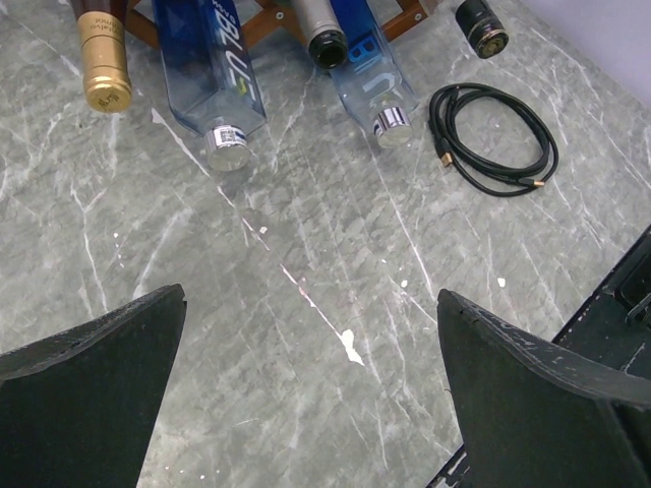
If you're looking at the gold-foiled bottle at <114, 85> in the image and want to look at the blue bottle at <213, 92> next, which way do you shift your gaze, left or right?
right

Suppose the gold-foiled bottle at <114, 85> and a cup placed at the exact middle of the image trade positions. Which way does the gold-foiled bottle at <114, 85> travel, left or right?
right

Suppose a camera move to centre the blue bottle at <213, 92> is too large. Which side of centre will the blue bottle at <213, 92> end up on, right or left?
right

